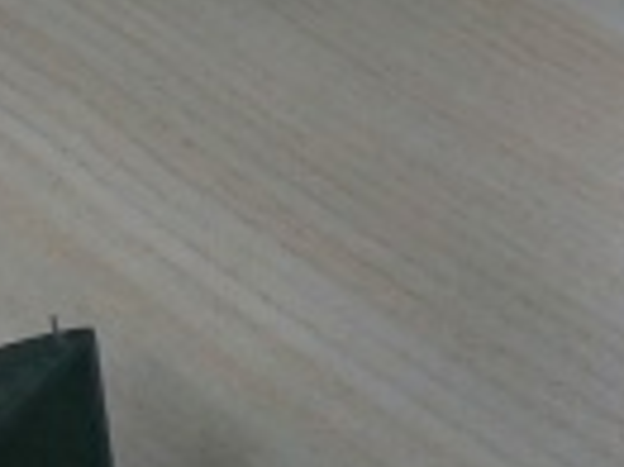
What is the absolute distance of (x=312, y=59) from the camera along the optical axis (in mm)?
127

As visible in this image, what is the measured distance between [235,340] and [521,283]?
0.03 meters

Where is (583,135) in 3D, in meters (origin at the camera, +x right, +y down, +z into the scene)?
(0.031, -0.011, 0.116)

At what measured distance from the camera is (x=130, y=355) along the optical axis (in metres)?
0.11

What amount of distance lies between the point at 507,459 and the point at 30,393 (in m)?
0.05

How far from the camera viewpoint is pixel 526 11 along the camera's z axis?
4.95 inches

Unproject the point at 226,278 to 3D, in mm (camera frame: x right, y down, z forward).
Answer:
(-9, 5, 115)

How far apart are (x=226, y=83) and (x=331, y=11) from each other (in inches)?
0.62

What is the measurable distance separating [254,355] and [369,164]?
1.00 inches

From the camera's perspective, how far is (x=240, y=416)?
106 mm

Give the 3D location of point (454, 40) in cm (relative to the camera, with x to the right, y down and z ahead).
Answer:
(1.7, -2.3, 12.5)

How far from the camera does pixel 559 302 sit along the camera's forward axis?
0.347 feet

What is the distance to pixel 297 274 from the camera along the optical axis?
11.3cm

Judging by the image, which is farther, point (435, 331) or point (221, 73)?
point (221, 73)

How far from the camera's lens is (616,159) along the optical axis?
0.372 ft

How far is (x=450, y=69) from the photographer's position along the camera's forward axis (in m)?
0.12

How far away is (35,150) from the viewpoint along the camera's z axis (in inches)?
5.02

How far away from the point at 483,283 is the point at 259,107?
35 millimetres
